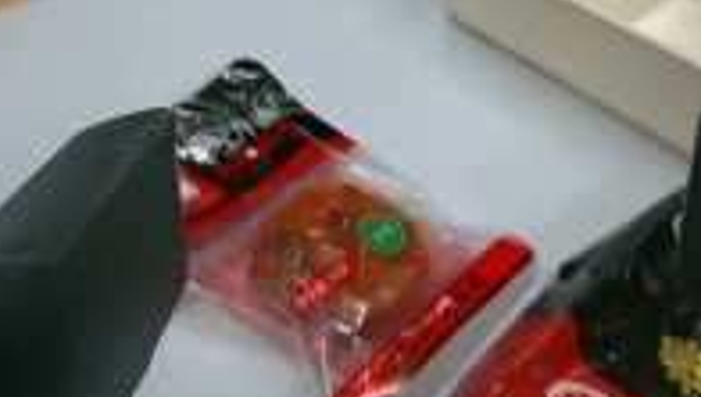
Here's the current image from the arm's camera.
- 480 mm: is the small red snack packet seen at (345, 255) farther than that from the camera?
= No.
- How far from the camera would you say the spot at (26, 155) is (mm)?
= 328
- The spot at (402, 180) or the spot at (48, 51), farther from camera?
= spot at (48, 51)
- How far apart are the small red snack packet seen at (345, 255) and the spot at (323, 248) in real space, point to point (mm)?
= 8
